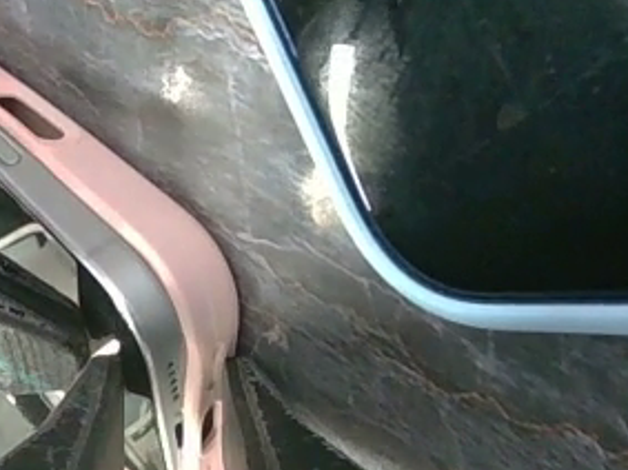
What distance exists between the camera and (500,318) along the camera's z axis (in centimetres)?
8.2

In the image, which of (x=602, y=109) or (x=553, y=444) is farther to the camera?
(x=553, y=444)

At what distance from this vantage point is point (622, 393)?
92 mm

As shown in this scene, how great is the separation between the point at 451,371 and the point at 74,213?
0.066 m

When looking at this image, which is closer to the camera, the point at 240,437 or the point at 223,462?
the point at 240,437

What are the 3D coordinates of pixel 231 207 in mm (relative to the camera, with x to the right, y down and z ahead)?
(-12, -4, 130)

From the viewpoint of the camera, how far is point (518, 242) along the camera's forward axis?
0.077 metres

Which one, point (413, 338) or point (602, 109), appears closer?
point (602, 109)

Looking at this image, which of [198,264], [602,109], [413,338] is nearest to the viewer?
[602,109]

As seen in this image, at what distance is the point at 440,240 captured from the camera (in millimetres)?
84

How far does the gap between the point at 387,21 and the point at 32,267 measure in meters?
0.091

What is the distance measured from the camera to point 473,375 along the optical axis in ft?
0.350

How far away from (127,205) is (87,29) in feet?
0.095

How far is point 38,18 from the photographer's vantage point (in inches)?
5.82

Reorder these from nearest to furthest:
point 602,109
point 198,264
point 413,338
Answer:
1. point 602,109
2. point 413,338
3. point 198,264

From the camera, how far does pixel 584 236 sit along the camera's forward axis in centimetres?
7.2

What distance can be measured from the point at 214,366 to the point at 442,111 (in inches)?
3.05

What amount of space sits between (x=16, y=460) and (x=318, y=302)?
1.89 inches

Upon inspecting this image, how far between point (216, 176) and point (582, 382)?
6.0 cm

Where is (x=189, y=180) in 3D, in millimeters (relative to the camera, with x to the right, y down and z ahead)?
(-20, -8, 135)

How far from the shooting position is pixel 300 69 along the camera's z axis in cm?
8.7

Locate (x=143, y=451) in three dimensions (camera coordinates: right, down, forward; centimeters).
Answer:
(-3.2, 4.0, 15.8)

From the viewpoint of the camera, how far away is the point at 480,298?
0.274 ft
